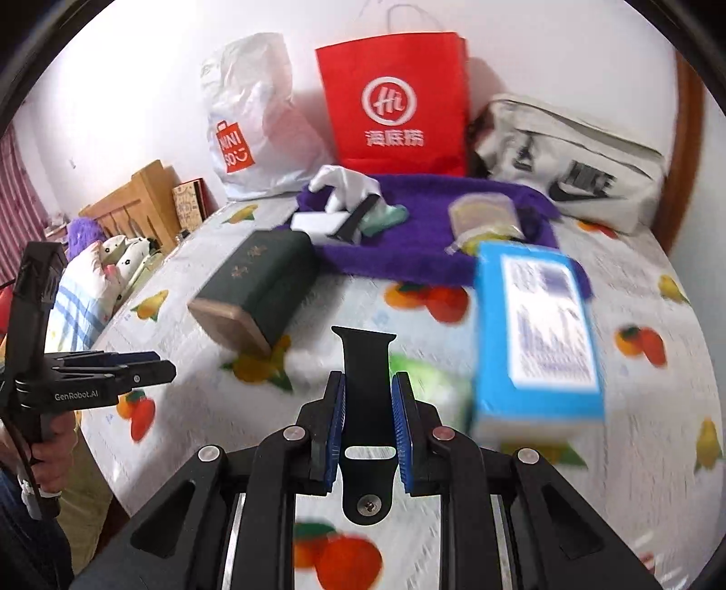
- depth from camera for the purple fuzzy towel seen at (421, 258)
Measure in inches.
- 10.3 inches
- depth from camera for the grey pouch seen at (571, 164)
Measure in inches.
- 11.5 inches
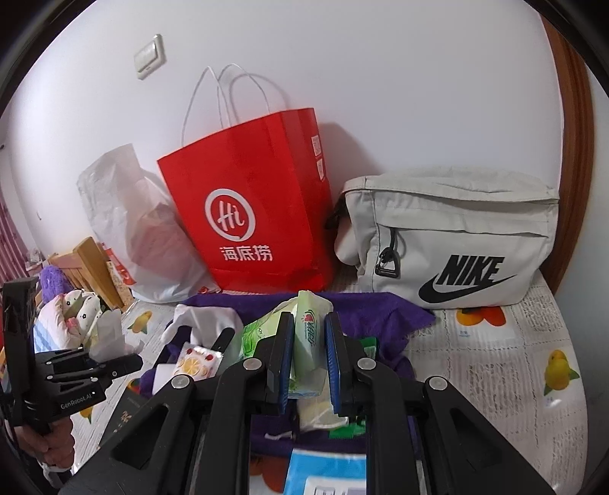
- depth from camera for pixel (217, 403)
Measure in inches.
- 2.1 inches
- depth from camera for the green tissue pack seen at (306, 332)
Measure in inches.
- 4.4 inches
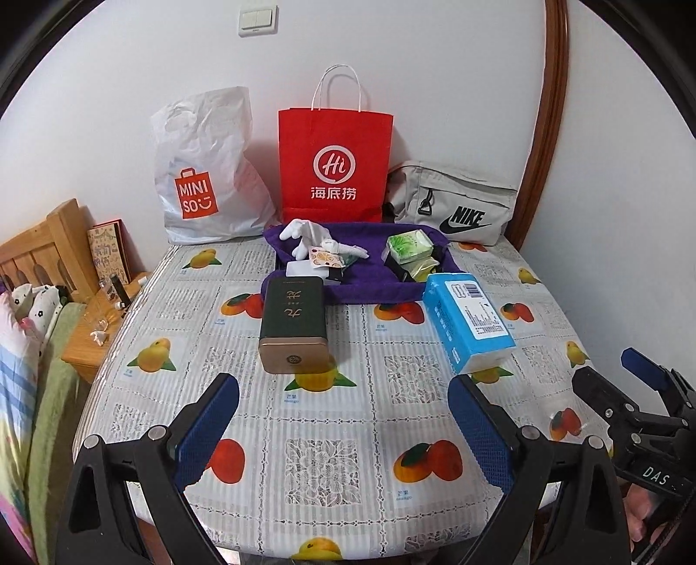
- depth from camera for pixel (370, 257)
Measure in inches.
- 20.6 inches
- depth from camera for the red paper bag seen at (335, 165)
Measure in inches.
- 19.6 inches
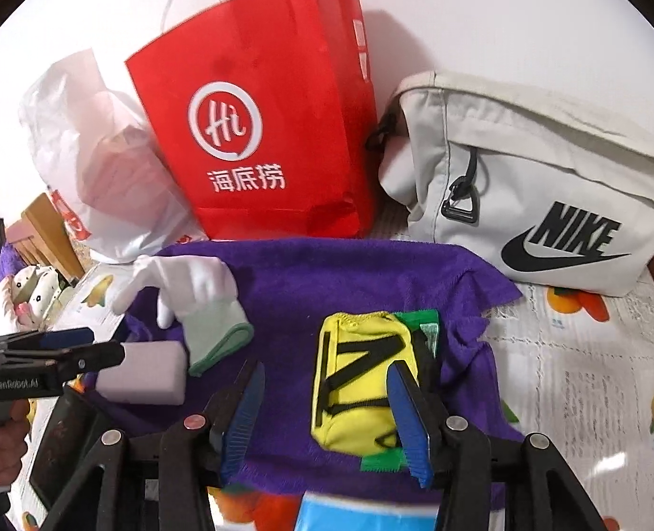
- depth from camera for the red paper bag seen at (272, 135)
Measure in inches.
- 9.5 inches
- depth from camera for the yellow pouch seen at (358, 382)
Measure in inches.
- 7.3 inches
